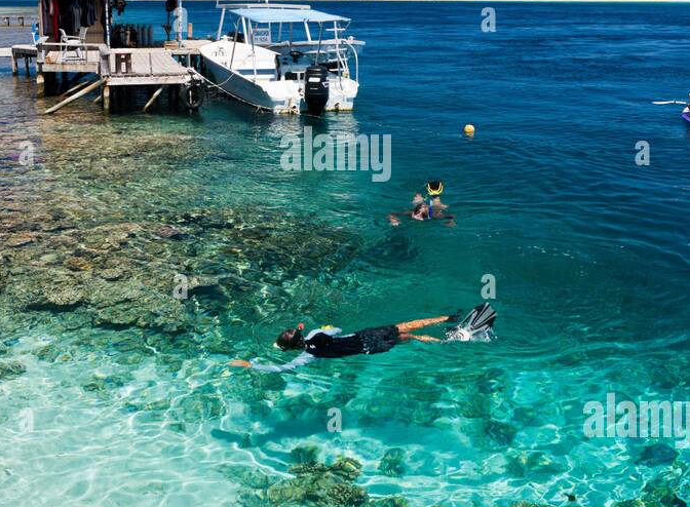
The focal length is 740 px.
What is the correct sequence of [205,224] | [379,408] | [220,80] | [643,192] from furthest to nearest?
[220,80], [643,192], [205,224], [379,408]

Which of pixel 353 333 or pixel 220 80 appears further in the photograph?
pixel 220 80

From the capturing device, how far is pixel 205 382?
10.6 m

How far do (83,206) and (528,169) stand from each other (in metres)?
13.0

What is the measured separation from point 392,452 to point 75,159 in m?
16.9

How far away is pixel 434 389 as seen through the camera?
34.4ft

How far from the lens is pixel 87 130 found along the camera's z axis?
89.9ft

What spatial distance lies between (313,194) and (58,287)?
781 cm

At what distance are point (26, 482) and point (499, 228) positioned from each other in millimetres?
11587

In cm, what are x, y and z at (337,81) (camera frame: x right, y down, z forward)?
(-33, -735, 3110)

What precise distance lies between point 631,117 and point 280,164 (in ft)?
58.3

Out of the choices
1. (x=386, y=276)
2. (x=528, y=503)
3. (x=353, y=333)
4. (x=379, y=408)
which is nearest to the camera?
(x=528, y=503)

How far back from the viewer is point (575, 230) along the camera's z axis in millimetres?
17056

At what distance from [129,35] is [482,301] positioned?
2894 cm

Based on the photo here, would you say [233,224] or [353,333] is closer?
[353,333]

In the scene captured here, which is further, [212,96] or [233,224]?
[212,96]

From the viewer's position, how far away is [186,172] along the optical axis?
21376 mm

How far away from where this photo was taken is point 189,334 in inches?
467

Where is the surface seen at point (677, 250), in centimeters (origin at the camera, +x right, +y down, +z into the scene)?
(700, -8, 1574)

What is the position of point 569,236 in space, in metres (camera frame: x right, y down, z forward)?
(5.01, -0.40, 16.61)

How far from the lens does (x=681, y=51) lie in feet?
222

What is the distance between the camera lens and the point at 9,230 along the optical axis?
15905 mm

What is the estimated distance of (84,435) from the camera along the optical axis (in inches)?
369
